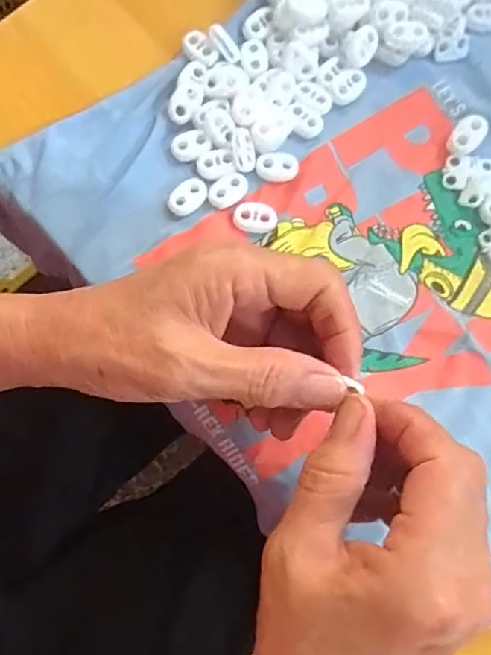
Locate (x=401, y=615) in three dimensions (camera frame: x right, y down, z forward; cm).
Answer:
(4.8, 8.9, 17.1)

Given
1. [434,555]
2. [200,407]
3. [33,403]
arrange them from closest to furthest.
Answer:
[434,555]
[200,407]
[33,403]

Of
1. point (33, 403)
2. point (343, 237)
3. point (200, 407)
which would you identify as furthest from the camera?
point (33, 403)

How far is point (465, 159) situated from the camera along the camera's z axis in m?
0.32

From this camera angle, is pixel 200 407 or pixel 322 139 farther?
pixel 322 139

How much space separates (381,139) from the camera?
1.054 feet

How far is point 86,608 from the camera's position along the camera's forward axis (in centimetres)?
37.2

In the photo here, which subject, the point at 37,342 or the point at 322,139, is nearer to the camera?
the point at 37,342

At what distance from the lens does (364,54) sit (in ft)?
1.06

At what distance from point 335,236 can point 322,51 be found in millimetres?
107

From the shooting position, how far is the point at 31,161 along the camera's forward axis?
299 millimetres

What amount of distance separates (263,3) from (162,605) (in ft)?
1.27

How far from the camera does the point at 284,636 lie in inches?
7.43

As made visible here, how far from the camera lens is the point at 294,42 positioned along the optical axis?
313 millimetres

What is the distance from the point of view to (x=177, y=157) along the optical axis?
0.31m

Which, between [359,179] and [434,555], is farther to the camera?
[359,179]

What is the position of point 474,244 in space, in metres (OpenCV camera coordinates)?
(0.119, -0.042, 0.310)

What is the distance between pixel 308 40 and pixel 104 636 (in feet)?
1.30

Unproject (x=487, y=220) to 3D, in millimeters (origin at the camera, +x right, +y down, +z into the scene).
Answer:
(126, -55, 311)

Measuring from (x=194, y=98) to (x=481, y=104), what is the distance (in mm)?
157

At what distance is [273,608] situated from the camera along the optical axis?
193 millimetres

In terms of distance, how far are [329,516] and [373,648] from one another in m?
0.04

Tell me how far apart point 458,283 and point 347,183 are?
7.9 centimetres
